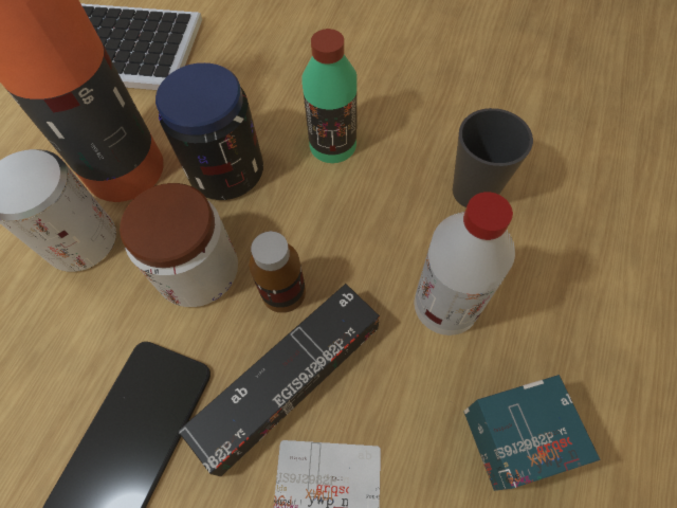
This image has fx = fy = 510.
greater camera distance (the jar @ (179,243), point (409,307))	Point (409,307).
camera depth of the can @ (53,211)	16.9 in.
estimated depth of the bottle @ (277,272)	16.6 in.
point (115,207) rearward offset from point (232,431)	5.6 in.
